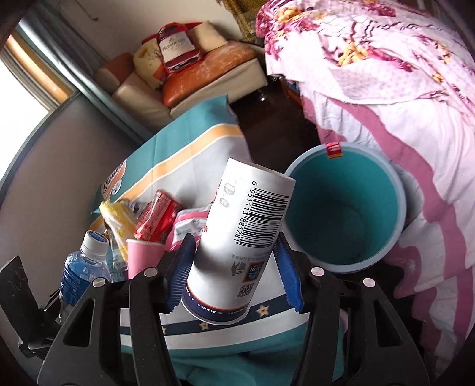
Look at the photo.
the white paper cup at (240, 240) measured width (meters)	0.042
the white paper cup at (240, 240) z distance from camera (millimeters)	94
